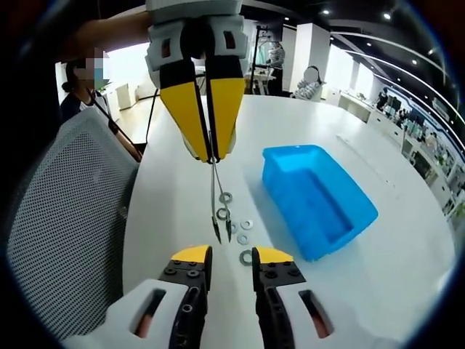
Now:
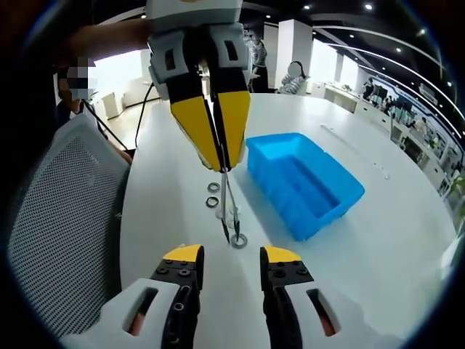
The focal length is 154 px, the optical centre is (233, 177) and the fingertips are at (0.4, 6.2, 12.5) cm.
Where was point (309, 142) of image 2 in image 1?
[326, 155]
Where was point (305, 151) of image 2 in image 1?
[322, 165]
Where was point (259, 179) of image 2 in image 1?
[274, 193]
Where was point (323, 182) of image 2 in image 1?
[338, 201]
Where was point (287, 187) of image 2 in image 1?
[301, 205]
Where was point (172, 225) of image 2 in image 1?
[179, 232]
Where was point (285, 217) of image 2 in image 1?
[298, 236]
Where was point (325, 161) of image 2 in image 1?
[341, 177]
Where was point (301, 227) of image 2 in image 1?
[312, 249]
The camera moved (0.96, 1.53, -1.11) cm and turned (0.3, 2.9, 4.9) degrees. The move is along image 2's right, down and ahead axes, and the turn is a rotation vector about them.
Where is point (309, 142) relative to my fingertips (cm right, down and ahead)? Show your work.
In image 1: (326, 155)
Lens distortion: too large to triangulate
Depth ≈ 25.0 cm
Right of the camera ≈ 13.7 cm
Down from the camera ≈ -6.5 cm
Offset = (right, down, depth) - fingertips = (13.7, -6.5, 25.0) - (0.4, 6.2, 12.5) = (13.3, -12.7, 12.5) cm
Between the fingers? no
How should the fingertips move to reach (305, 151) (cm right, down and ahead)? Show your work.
In image 1: (322, 165)
Lens distortion: too large to triangulate
Depth ≈ 26.1 cm
Right of the camera ≈ 13.4 cm
Down from the camera ≈ -4.9 cm
Offset = (right, down, depth) - fingertips = (13.4, -4.9, 26.1) - (0.4, 6.2, 12.5) = (13.0, -11.1, 13.6) cm
Between the fingers? no
